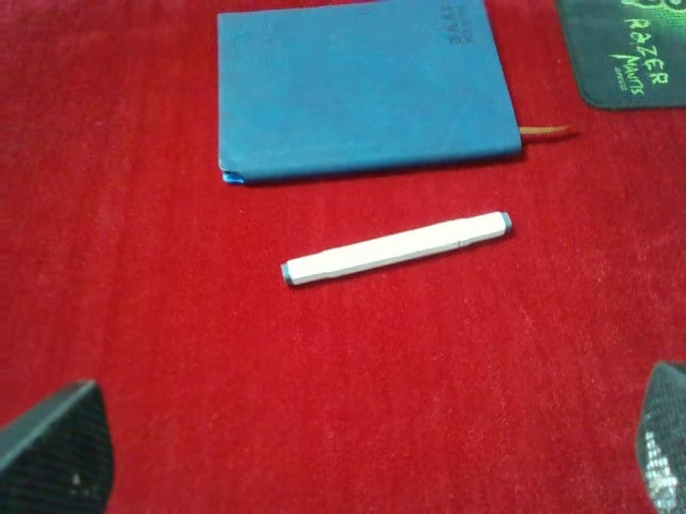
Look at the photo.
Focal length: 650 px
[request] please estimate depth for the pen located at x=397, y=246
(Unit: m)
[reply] 0.417 meters
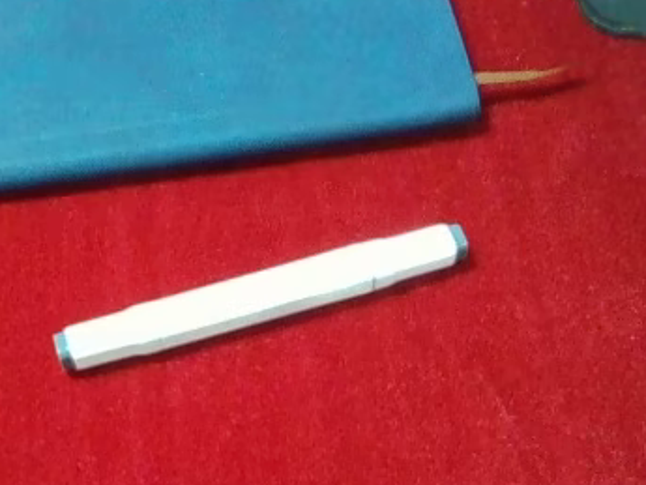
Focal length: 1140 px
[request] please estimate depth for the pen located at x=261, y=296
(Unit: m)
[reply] 0.402 meters
